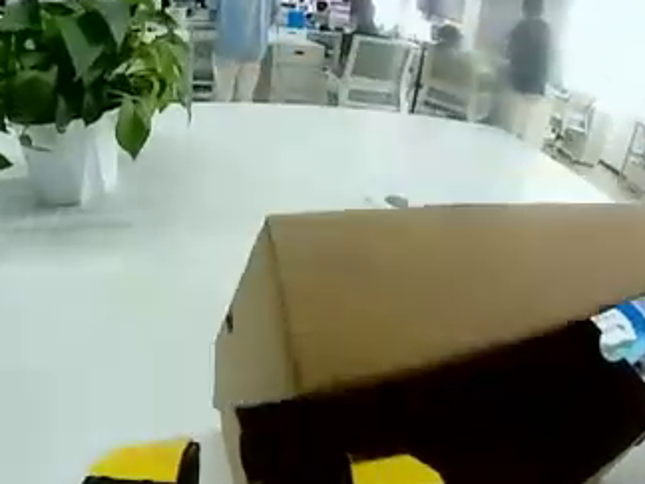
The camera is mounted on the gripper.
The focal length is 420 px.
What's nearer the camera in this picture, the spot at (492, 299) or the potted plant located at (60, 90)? the spot at (492, 299)
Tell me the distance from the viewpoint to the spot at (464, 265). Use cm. 11.0 centimeters
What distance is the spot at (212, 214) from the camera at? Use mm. 538 millimeters
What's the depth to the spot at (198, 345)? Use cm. 34.3 centimeters
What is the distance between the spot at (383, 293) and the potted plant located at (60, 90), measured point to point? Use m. 0.455 meters
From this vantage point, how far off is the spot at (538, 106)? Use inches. 132.3 inches
